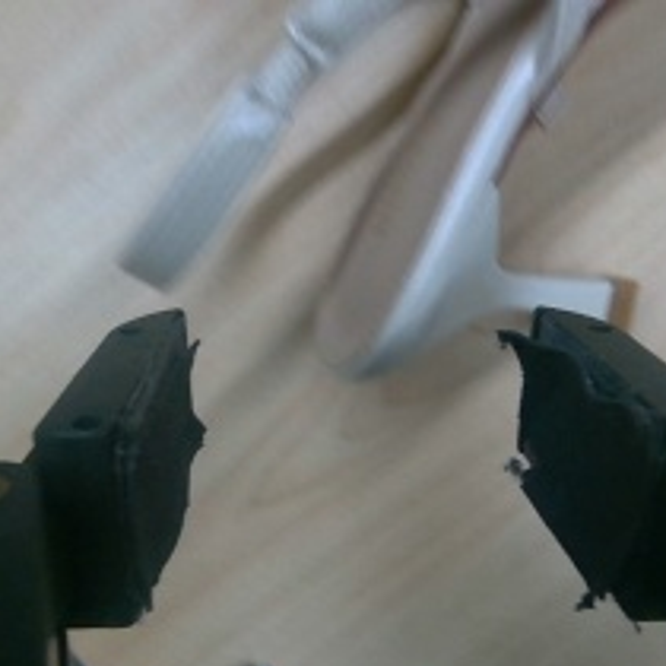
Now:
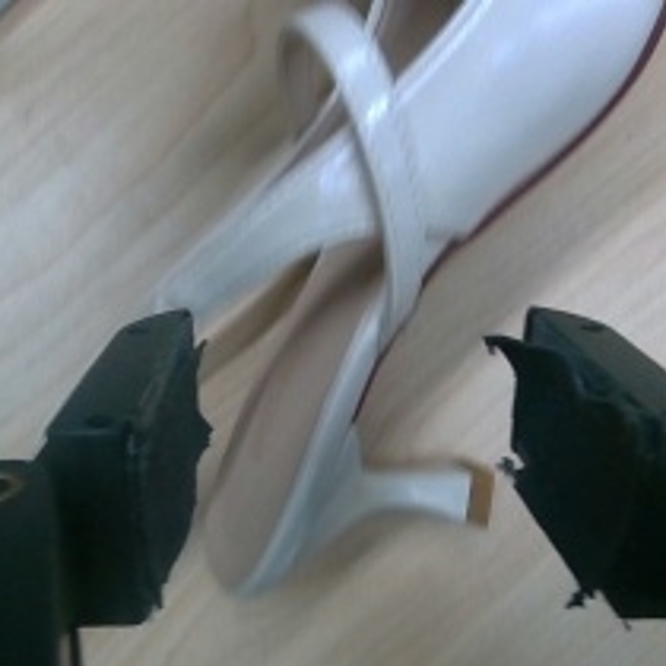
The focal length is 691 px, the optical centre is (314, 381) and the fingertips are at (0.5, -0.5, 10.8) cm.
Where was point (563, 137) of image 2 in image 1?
out of view
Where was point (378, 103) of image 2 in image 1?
out of view
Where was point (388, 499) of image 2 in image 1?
[521, 298]
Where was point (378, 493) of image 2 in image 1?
[511, 291]
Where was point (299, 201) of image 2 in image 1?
out of view
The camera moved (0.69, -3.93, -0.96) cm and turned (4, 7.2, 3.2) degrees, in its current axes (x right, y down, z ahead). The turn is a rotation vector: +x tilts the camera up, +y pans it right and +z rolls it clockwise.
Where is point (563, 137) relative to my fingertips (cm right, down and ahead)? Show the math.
In image 1: out of view, so can't triangulate
Depth ~ 13.8 cm
Right of the camera = (x - centre x) * depth / focal length = (563 - 314) * 13.8 / 691 = 5.0 cm
Down from the camera = (y - centre y) * depth / focal length = (137 - 381) * 13.8 / 691 = -4.9 cm
Offset = (right, down, depth) - fingertips = (5.0, -4.9, 13.8) - (0.5, -0.5, 10.8) = (4.5, -4.4, 3.0) cm
Is that point where the fingertips would close? no
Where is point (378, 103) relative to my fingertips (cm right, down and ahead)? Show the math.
In image 1: out of view, so can't triangulate
Depth ~ 12.2 cm
Right of the camera = (x - centre x) * depth / focal length = (378 - 314) * 12.2 / 691 = 1.1 cm
Down from the camera = (y - centre y) * depth / focal length = (103 - 381) * 12.2 / 691 = -4.9 cm
Offset = (right, down, depth) - fingertips = (1.1, -4.9, 12.2) - (0.5, -0.5, 10.8) = (0.6, -4.4, 1.4) cm
Is that point where the fingertips would close? no
